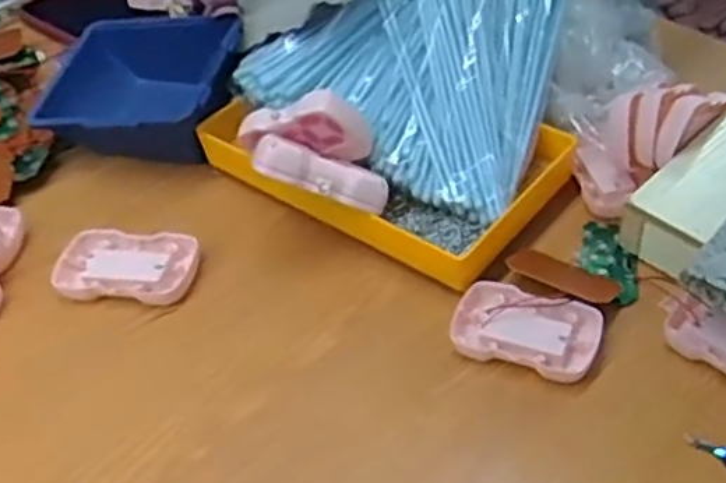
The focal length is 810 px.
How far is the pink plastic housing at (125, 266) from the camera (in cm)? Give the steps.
Endpoints: (55, 262), (197, 271)
Actual size ≈ 9.5 cm
Size in the image = √((197 - 55)² + (271 - 262)²) = 142 px
Distance from the camera = focal length × actual size / size in the image = 810 × 9.5 / 142 = 54.2 cm
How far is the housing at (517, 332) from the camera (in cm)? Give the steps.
Endpoints: (454, 310), (598, 350)
Actual size ≈ 9.2 cm
Size in the image = √((598 - 454)² + (350 - 310)²) = 149 px
Distance from the camera = focal length × actual size / size in the image = 810 × 9.2 / 149 = 50.0 cm
